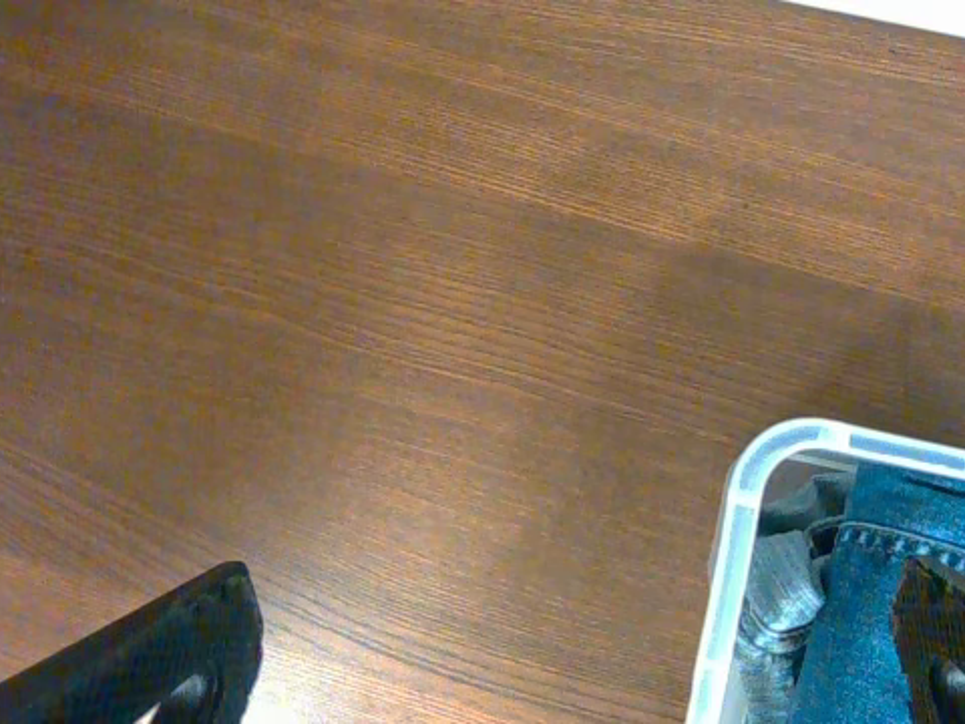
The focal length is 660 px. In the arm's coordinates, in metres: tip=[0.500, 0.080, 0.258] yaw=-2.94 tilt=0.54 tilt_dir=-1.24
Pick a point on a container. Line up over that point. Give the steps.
Container: pixel (809, 445)
Going straight down, the gripper lands at: (615, 464)
Error right in the image ~ 0.068 m
Error up in the image ~ 0.018 m
Image right, in the arm's axes = (cos(yaw), sin(yaw)) = (cos(-2.94), sin(-2.94)) = (-0.980, -0.200)
Image up, in the arm's axes = (-sin(yaw), cos(yaw)) = (0.200, -0.980)
Move = error right * image right + error up * image up = 0.068 * (-0.980, -0.200) + 0.018 * (0.200, -0.980) = (-0.063, -0.031) m
Goal = tip + move = (0.500, 0.080) + (-0.063, -0.031) = (0.437, 0.049) m
Length of the move = sqrt((-0.063)**2 + (-0.031)**2) = 0.070 m
Lined up before the move (within 0.02 m)? 0.070 >= 0.02, so no
